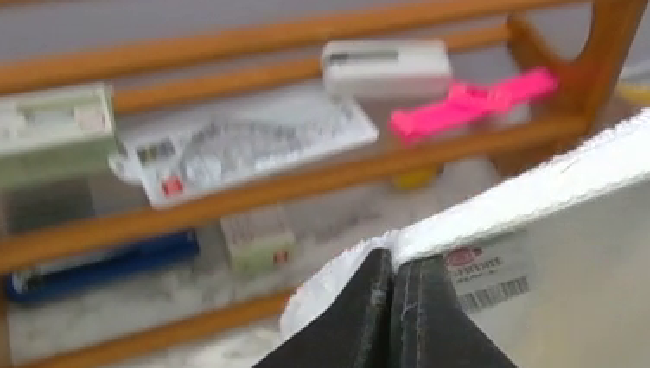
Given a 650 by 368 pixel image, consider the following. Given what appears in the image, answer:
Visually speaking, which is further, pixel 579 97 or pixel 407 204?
pixel 407 204

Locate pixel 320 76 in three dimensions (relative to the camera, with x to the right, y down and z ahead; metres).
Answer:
(-0.002, -0.088, 0.618)

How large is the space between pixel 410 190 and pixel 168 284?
246 millimetres

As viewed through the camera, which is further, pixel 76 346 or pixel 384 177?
pixel 76 346

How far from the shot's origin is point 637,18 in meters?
0.512

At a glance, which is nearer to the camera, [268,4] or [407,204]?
[268,4]

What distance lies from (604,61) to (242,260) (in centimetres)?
33.5

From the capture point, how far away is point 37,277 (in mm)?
649

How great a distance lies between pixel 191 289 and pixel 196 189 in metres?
0.165

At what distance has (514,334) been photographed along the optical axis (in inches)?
7.12

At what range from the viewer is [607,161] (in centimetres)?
14.9

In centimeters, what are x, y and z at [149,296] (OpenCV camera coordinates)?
(-14.5, 9.5, 66.3)

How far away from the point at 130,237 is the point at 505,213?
399 mm

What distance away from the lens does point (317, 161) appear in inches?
22.22

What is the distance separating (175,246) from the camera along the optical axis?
66.4cm

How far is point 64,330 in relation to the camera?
0.641 meters

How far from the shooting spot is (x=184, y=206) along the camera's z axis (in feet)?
1.714

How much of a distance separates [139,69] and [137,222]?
5.09 inches

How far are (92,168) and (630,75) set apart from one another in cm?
66.5

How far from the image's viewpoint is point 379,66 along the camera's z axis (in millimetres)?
601

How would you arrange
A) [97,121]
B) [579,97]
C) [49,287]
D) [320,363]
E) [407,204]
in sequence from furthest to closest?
1. [407,204]
2. [49,287]
3. [579,97]
4. [97,121]
5. [320,363]

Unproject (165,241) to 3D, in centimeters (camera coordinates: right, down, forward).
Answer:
(-13.2, 4.8, 66.0)

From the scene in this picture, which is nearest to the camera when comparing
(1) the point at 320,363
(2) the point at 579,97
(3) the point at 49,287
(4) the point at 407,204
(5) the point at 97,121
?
(1) the point at 320,363
